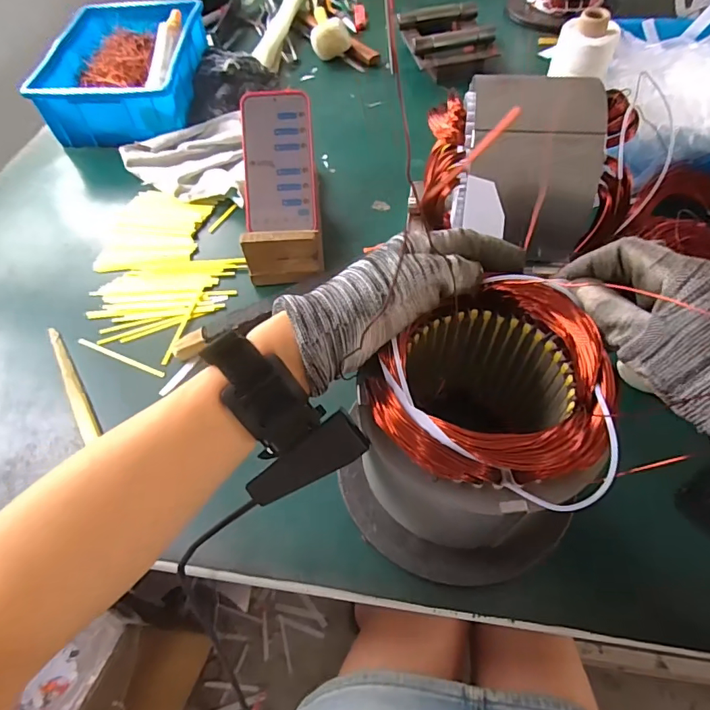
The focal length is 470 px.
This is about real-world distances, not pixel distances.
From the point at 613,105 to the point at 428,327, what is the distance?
25.3cm

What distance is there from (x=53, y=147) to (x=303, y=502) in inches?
27.07

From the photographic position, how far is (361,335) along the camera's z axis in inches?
9.99

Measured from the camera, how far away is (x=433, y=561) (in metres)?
0.36

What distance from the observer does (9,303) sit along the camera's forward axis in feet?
1.75

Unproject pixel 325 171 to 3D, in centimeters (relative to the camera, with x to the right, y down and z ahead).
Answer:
(-4.0, -25.3, 64.6)

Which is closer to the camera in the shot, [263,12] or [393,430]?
[393,430]

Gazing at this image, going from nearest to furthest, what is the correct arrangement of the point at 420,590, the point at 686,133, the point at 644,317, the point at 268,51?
the point at 644,317
the point at 420,590
the point at 686,133
the point at 268,51

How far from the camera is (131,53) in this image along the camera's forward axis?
713 mm

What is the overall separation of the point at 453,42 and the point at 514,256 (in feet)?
2.02

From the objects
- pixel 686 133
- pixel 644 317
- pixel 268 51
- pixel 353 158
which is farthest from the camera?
pixel 268 51

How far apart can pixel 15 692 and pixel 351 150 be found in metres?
0.66

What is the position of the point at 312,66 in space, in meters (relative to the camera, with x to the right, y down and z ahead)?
(-0.072, -0.489, 0.797)

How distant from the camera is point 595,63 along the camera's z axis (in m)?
0.51

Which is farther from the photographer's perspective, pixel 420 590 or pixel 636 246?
pixel 420 590

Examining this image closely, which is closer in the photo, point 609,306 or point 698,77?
point 609,306

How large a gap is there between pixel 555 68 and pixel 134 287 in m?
0.54

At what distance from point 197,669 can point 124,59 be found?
3.650 feet

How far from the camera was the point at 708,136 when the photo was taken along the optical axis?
0.50 meters

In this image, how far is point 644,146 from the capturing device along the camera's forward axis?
518 millimetres

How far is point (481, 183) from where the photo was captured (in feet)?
1.06

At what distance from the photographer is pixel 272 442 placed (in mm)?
263

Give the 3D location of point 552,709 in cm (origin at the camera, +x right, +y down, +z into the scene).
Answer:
(19.3, 34.6, 45.9)
